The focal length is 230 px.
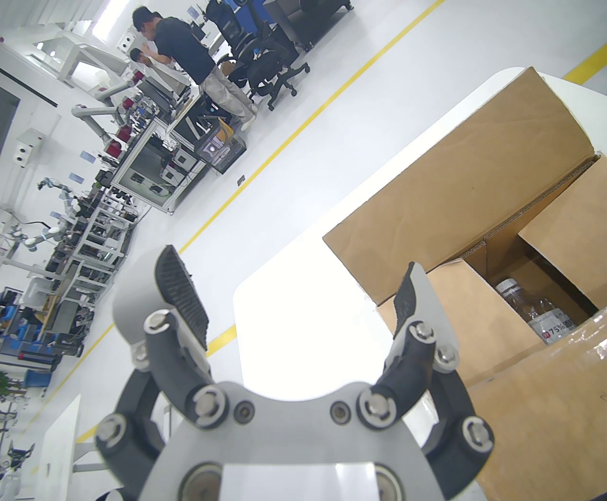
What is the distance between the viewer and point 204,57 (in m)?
2.34

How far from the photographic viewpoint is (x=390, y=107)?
1507 millimetres

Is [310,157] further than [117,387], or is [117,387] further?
[117,387]

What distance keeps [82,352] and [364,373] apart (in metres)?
5.24

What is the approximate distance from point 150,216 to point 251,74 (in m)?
3.14

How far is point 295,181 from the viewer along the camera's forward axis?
6.036ft

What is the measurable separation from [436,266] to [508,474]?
0.683ft

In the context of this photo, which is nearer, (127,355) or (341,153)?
(341,153)

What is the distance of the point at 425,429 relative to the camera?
304 mm

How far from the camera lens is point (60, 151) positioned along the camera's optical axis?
4.41 metres

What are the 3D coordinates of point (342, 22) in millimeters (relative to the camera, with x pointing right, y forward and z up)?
(539, 2434, 2633)

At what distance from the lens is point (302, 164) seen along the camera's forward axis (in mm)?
1865

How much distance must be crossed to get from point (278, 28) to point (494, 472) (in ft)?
12.26

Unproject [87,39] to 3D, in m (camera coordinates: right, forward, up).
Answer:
(-4.387, 4.129, 4.456)

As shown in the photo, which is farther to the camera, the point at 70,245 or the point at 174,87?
the point at 70,245

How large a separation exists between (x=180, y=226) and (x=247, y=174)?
1.30 metres

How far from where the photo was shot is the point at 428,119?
1.28m

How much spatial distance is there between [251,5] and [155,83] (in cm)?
136.8

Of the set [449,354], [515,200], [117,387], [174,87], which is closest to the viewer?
[449,354]

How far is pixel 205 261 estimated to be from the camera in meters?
2.24

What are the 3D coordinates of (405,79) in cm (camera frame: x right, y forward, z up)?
(76.9, 152.3, 120.6)

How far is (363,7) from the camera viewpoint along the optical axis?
2.28 m

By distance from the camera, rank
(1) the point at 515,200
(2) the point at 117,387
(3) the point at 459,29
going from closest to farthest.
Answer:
(1) the point at 515,200 → (3) the point at 459,29 → (2) the point at 117,387
